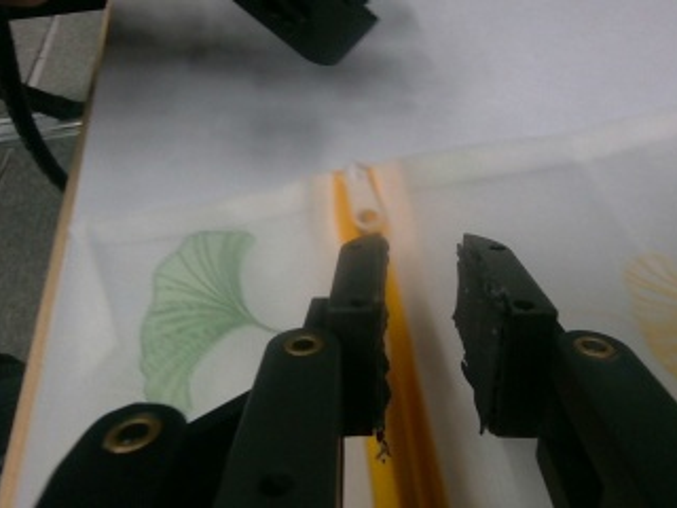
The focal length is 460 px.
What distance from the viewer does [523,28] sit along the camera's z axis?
0.181 meters

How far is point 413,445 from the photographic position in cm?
9.0

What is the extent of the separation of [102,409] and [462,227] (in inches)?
4.30

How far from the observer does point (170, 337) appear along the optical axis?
0.433 ft

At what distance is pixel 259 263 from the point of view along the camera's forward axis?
0.459 ft

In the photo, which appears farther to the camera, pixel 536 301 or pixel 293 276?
pixel 293 276

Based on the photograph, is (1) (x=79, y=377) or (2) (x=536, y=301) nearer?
(2) (x=536, y=301)

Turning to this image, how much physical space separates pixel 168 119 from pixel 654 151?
0.564 ft

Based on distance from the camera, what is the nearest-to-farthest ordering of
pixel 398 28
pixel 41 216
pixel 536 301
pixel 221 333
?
pixel 536 301 < pixel 221 333 < pixel 398 28 < pixel 41 216

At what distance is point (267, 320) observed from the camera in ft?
0.426

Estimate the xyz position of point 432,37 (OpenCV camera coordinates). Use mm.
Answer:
(39, -89, 186)

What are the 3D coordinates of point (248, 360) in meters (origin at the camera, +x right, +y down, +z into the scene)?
(-0.024, 0.028, 0.125)

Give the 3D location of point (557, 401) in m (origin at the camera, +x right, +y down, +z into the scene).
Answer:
(0.034, 0.023, 0.069)

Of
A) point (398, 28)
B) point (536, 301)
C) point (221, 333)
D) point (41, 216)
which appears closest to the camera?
point (536, 301)

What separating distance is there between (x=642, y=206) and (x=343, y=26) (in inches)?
4.25

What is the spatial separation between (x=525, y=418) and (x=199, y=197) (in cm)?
12.3

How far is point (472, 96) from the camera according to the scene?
6.50 inches

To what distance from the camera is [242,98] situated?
181 millimetres

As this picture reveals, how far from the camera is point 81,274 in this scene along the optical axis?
149mm

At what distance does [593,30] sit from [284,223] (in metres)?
0.145

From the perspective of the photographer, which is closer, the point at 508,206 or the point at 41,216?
the point at 508,206

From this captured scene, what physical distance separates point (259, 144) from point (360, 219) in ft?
0.168

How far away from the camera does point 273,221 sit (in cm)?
14.7
